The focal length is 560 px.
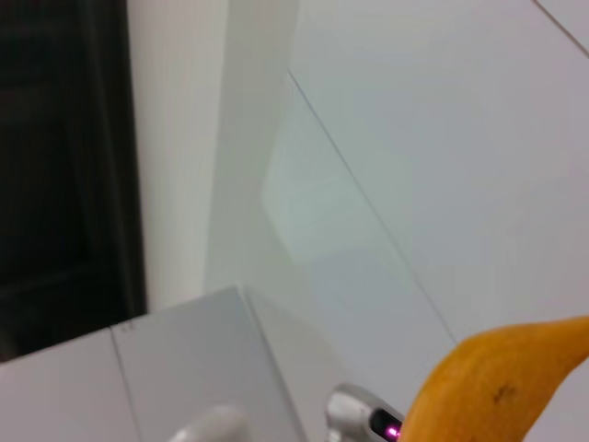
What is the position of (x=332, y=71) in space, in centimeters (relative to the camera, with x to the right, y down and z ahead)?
(4.9, -23.2, 85.7)

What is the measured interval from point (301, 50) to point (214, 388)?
855 millimetres

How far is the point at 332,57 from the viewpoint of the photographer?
2.791 feet

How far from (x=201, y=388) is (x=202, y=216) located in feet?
1.984

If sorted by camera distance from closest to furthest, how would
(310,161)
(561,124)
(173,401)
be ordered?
(561,124), (310,161), (173,401)

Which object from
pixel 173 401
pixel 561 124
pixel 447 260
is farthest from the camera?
pixel 173 401

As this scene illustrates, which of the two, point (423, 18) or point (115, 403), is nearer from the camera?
point (423, 18)

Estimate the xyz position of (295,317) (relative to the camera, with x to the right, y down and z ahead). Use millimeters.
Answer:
(-11, 208, 1227)

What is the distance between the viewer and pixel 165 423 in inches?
52.68

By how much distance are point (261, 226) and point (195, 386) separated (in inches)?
17.16

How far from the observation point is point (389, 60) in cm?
71.4

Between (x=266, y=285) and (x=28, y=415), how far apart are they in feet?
2.082

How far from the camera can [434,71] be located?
2.107ft

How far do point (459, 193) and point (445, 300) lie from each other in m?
0.151

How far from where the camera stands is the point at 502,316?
633 millimetres

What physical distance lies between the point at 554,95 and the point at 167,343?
117.1 cm

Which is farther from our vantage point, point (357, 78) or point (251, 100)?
point (251, 100)

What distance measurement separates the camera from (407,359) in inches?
33.07

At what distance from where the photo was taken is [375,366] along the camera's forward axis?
938 millimetres

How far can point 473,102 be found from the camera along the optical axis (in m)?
0.598

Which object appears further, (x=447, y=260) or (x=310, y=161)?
(x=310, y=161)

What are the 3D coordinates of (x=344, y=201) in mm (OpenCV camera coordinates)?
(73, -36, 921)

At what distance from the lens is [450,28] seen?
23.77 inches
